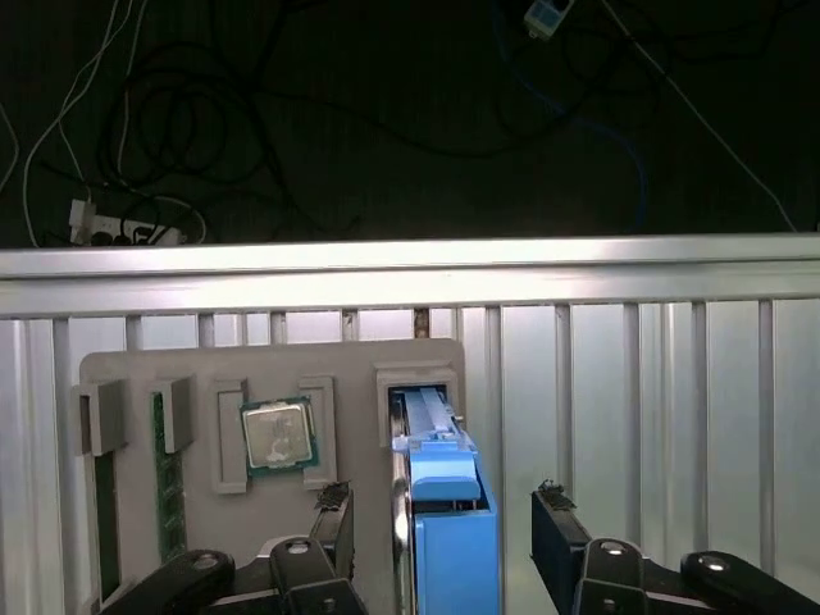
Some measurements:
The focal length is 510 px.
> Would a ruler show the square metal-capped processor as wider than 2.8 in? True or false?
False.
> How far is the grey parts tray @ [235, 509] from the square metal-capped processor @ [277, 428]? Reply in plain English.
The segment joining the grey parts tray @ [235, 509] and the square metal-capped processor @ [277, 428] has a length of 2 in.
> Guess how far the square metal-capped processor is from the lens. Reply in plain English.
Relative to the camera, the square metal-capped processor sits at a depth of 10 in.
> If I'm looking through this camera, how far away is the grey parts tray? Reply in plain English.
The grey parts tray appears at a camera distance of 11 in.
